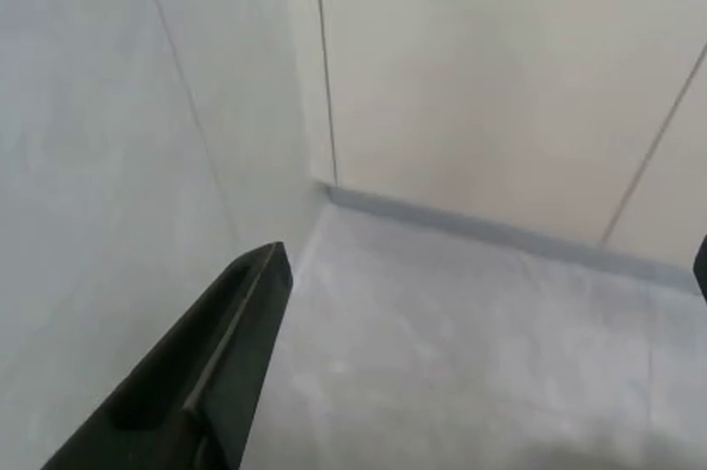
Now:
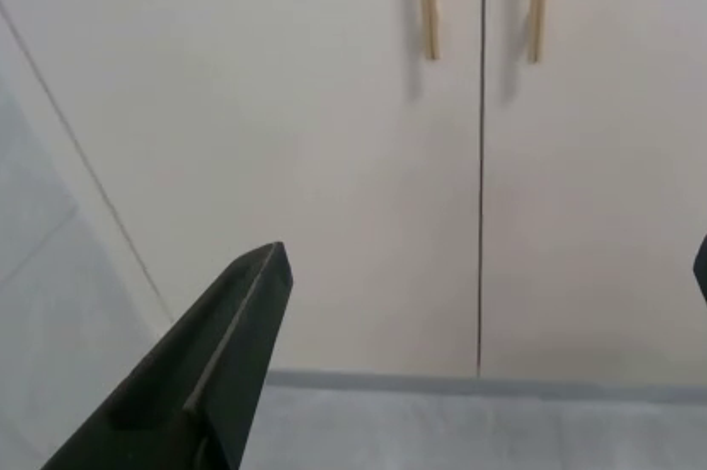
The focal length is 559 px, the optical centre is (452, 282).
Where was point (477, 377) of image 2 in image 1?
[598, 247]
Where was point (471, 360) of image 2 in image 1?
[601, 230]
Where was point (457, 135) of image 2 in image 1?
[700, 13]
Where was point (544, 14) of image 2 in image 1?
out of view
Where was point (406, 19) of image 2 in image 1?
out of view
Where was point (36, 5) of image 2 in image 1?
out of view
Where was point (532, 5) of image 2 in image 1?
out of view
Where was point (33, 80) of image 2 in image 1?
out of view
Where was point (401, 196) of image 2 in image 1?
[617, 62]
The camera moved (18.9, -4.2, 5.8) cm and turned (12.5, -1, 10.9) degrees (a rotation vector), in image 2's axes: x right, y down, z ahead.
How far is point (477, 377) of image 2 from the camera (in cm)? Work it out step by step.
Match in image 1: (598, 247)
Lens distortion: small
Without the rotation = (598, 247) rotated by (-12.5, 1, -10.9) degrees = (611, 341)
Disparity in x = 611 − 477 = 134 px
Pixels from centre = 611 − 452 = 159 px
Depth = (focal length × move right − pixels from centre × move ahead) / disparity = (559 × 18.9 − 159 × 5.8) / 134 = (10565.1 − 922.2) / 134 = 9642.9 / 134 = 72.0 cm
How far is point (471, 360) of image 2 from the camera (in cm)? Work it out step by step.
Match in image 1: (601, 230)
Lens distortion: small
Without the rotation = (601, 230) rotated by (-12.5, 1, -10.9) degrees = (610, 323)
Disparity in x = 610 − 471 = 139 px
Pixels from centre = 610 − 452 = 158 px
Depth = (focal length × move right − pixels from centre × move ahead) / disparity = (559 × 18.9 − 158 × 5.8) / 139 = (10565.1 − 916.4) / 139 = 9648.7 / 139 = 69.4 cm
